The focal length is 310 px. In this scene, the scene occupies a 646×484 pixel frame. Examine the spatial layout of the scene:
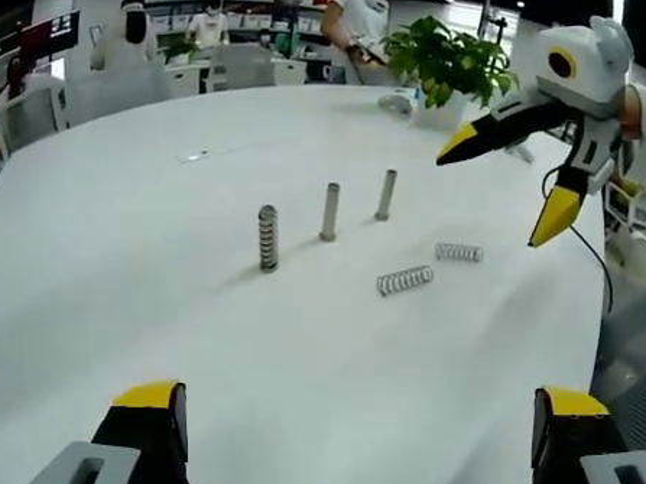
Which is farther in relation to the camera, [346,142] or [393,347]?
[346,142]

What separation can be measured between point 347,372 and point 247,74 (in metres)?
2.654

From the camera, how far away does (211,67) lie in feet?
7.871

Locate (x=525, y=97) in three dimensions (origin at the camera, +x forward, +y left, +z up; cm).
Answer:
(20.8, -17.6, 13.4)

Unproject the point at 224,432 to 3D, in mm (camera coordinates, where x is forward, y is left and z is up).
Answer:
(145, 60, -107)

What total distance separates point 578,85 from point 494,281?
20.4 cm

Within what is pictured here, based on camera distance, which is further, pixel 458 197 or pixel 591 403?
pixel 458 197

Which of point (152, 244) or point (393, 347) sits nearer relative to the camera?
point (393, 347)

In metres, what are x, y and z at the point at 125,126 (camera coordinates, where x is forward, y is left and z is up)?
(0.626, 0.518, 0.293)

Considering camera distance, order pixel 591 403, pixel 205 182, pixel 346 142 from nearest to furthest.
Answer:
pixel 591 403 → pixel 205 182 → pixel 346 142

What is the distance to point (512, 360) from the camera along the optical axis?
7.57 inches

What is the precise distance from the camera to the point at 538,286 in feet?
0.873

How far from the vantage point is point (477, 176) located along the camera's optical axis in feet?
1.667

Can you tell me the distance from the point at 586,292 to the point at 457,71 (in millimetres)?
642

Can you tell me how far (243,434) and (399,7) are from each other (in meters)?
6.701

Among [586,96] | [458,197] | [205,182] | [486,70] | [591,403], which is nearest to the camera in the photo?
[591,403]

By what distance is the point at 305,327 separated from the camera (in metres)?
0.215

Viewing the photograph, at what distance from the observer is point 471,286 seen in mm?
262

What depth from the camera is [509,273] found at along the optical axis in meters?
0.281

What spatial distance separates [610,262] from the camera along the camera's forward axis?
1588 mm

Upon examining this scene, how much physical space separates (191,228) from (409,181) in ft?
1.032

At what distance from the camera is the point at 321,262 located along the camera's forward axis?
27.5 centimetres

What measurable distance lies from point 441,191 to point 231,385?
0.387 m
